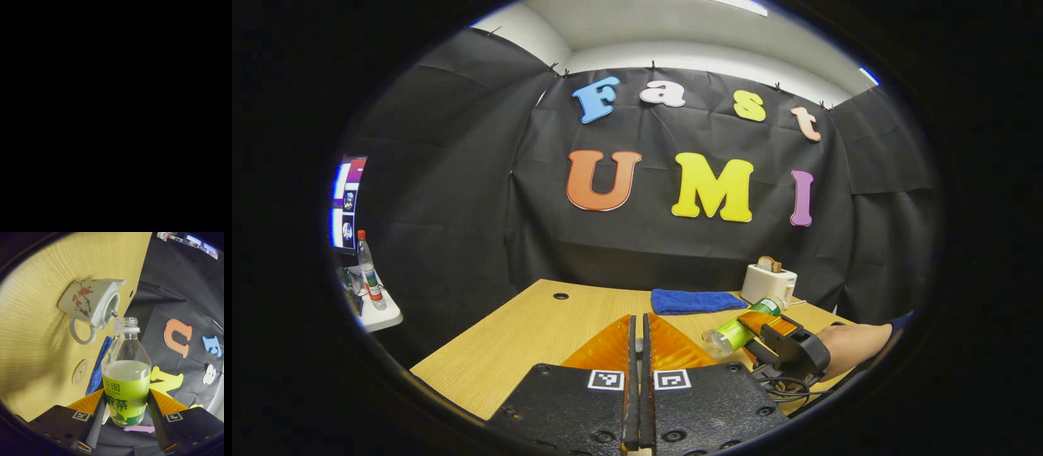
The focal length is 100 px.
| estimated 3D distance, the tilted bottle at (126, 378) to the teapot at (87, 302) | 10.0 centimetres |
| larger camera distance the tilted bottle at (126, 378) or the point at (193, 282) | The point at (193, 282) |
| camera-to-point at (167, 348) distance | 69.6 centimetres |
| measured distance the point at (193, 282) to the point at (94, 286) | 101.9 centimetres |
| the teapot at (87, 302) depth from viewpoint | 9.8 centimetres |
| which farther the point at (150, 292) or the point at (135, 337) | The point at (150, 292) |
| measured depth of the point at (141, 325) | 72.7 centimetres |
